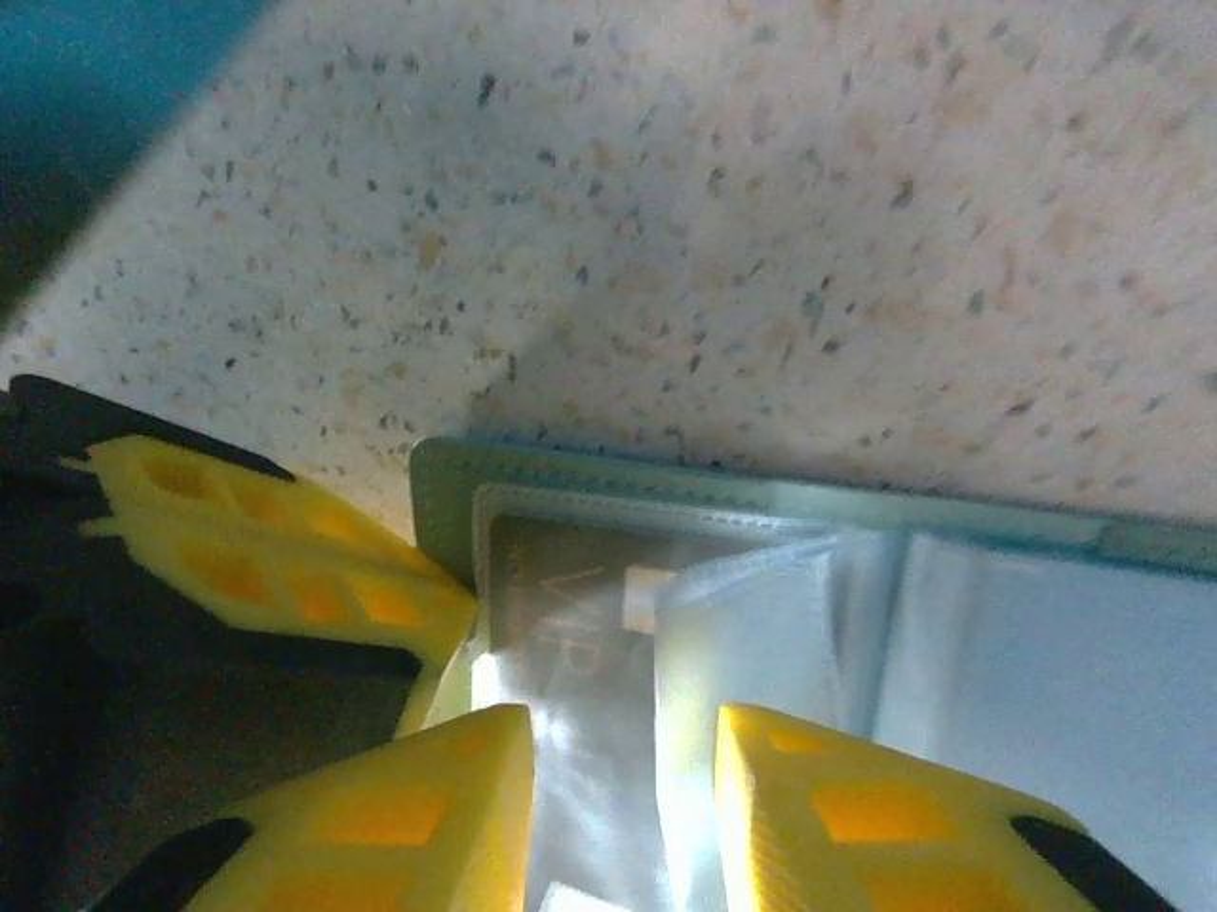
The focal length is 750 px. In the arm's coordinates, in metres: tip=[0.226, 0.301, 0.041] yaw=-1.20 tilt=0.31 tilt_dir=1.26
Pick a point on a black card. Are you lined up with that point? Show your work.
Black card: at (565, 582)
Going straight down, the gripper lands at: (656, 652)
Gap right in the image ~ -0.016 m
Gap up in the image ~ 0.008 m
Image right, in the arm's axes = (cos(yaw), sin(yaw)) = (cos(-1.20), sin(-1.20)) = (0.362, -0.932)
Image up, in the arm's axes = (-sin(yaw), cos(yaw)) = (0.932, 0.362)
Move = gap right * image right + gap up * image up = -0.016 * (0.362, -0.932) + 0.008 * (0.932, 0.362) = (0.002, 0.018) m
Goal = tip + move = (0.226, 0.301) + (0.002, 0.018) = (0.228, 0.319) m
Distance to move = sqrt(0.002**2 + 0.018**2) = 0.018 m
Lined up (within 0.02 m)? 0.018 < 0.02, so yes
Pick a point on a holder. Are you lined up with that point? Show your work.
Holder: at (444, 491)
Going straight down, the gripper lands at: (656, 652)
Gap right in the image ~ -0.037 m
Gap up in the image ~ 0.022 m
Image right, in the arm's axes = (cos(yaw), sin(yaw)) = (cos(-1.20), sin(-1.20)) = (0.362, -0.932)
Image up, in the arm's axes = (-sin(yaw), cos(yaw)) = (0.932, 0.362)
Move = gap right * image right + gap up * image up = -0.037 * (0.362, -0.932) + 0.022 * (0.932, 0.362) = (0.007, 0.042) m
Goal = tip + move = (0.226, 0.301) + (0.007, 0.042) = (0.233, 0.343) m
Distance to move = sqrt(0.007**2 + 0.042**2) = 0.043 m
Lined up (within 0.02 m)? 0.043 >= 0.02, so no
